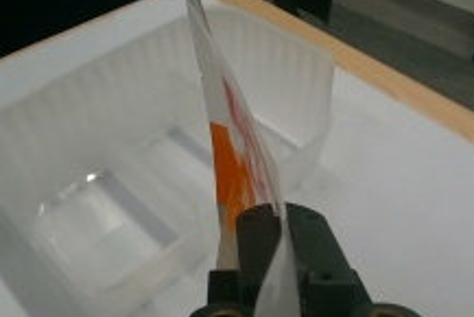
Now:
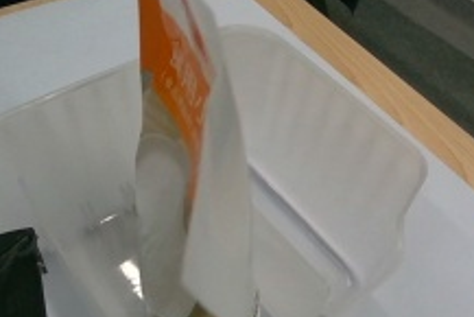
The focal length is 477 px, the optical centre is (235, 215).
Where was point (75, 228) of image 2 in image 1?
[123, 152]
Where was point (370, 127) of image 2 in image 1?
[299, 49]
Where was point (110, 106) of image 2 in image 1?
[138, 61]
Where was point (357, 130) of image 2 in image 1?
[292, 53]
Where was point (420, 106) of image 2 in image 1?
[359, 58]
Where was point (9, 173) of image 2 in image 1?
[83, 107]
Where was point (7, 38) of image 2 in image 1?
[55, 54]
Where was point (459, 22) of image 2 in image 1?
[428, 19]
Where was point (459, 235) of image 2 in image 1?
[386, 127]
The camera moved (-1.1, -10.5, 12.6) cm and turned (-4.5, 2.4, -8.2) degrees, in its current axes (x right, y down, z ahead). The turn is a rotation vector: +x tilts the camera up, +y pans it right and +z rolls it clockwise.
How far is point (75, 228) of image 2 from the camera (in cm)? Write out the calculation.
In image 1: (123, 152)
Lens distortion: small
Corrected for the turn = (123, 152) rotated by (4.5, -2.4, 8.2) degrees = (113, 95)
Parallax in y = 95 - 228 = -133 px
Pixels from centre = 95 - 215 = -120 px
Depth = (focal length * move down - pixels from centre * move ahead) / parallax = (477 * (-10.5) - (-120) * 12.6) / (-133) = (-5008.5 - (-1512)) / (-133) = -3496.5 / (-133) = 26.3 cm
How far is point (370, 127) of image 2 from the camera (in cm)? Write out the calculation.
In image 1: (299, 49)
Lens distortion: small
Corrected for the turn = (299, 49) rotated by (4.5, -2.4, 8.2) degrees = (307, 17)
Parallax in y = 17 - 127 = -110 px
Pixels from centre = 17 - 215 = -198 px
Depth = (focal length * move down - pixels from centre * move ahead) / parallax = (477 * (-10.5) - (-198) * 12.6) / (-110) = (-5008.5 - (-2494.8)) / (-110) = -2513.7 / (-110) = 22.9 cm
